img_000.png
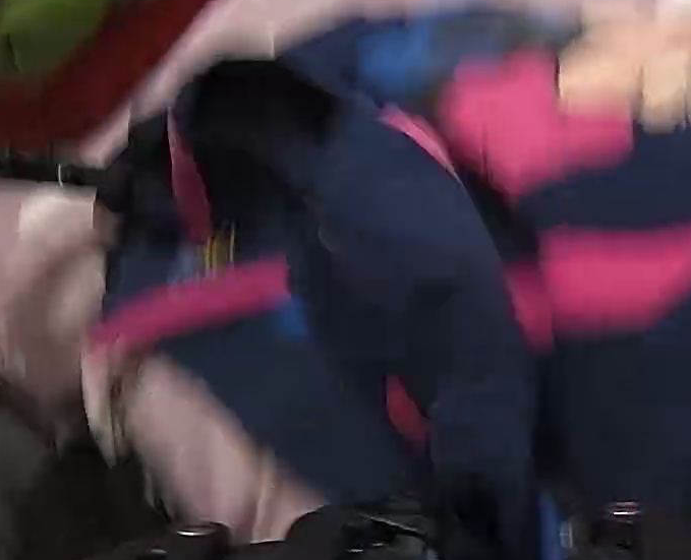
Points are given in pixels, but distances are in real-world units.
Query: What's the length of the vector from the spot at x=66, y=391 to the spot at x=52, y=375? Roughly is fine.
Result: 27mm.
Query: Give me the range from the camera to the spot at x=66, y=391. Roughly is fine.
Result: 436mm.
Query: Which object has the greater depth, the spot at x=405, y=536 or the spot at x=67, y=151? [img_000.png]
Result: The spot at x=67, y=151.
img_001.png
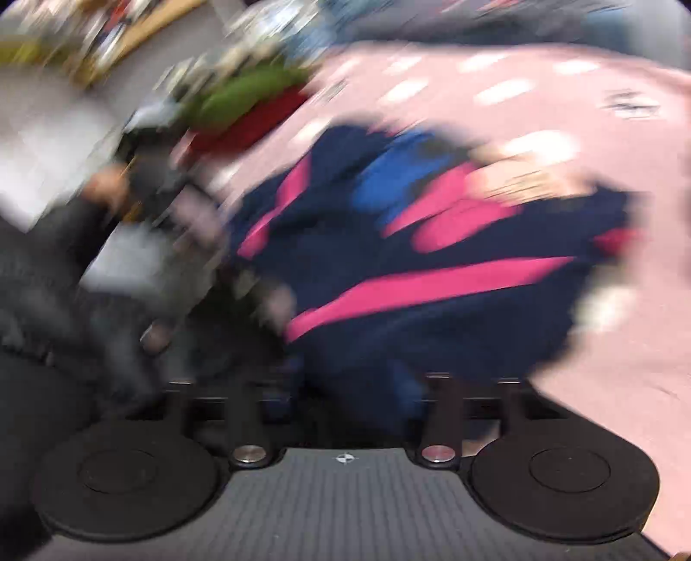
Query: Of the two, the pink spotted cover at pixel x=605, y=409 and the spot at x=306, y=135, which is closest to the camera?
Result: The pink spotted cover at pixel x=605, y=409.
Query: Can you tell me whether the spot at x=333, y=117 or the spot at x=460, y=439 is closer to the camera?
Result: The spot at x=460, y=439.
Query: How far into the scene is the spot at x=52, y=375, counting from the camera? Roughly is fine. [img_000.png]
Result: 455mm.
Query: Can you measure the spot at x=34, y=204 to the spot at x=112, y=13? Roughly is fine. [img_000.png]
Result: 182mm.
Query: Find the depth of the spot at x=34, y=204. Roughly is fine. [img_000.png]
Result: 646mm.
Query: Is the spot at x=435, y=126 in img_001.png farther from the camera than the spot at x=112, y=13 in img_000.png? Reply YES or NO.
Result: NO.
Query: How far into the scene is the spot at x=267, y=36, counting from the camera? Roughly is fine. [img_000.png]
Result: 610mm.
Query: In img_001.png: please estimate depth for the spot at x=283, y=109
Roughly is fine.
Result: 627mm.
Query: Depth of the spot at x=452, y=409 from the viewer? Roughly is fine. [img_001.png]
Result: 73mm.
